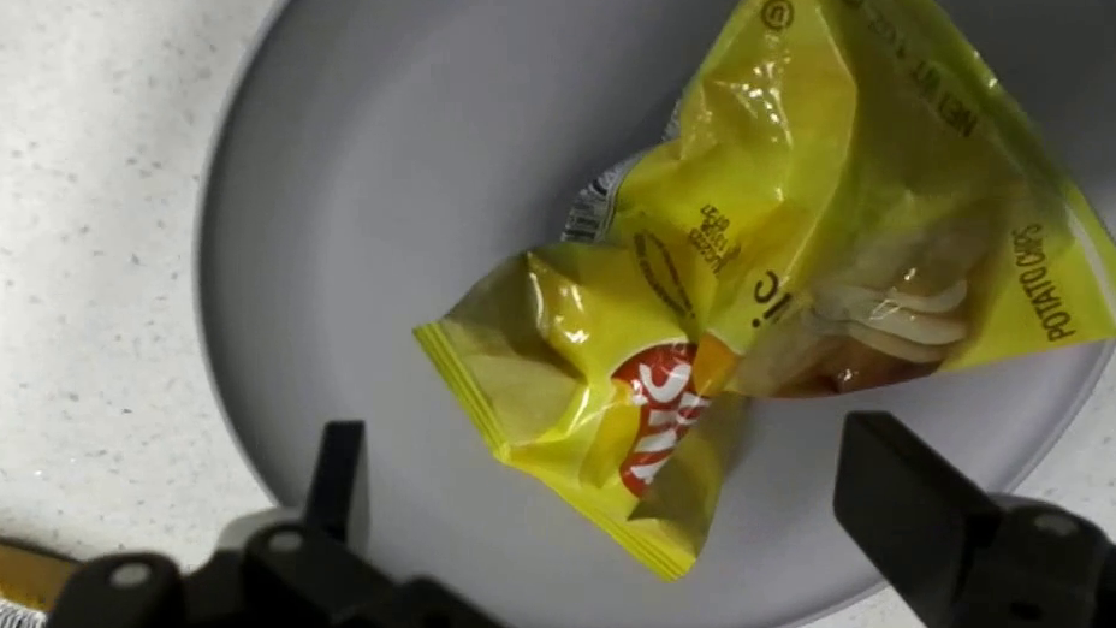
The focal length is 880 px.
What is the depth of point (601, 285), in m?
0.21
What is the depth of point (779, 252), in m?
0.18
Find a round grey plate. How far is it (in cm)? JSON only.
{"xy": [475, 57], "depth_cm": 22.9}
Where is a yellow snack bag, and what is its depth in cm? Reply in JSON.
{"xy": [849, 243], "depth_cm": 17.7}
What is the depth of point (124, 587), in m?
0.10
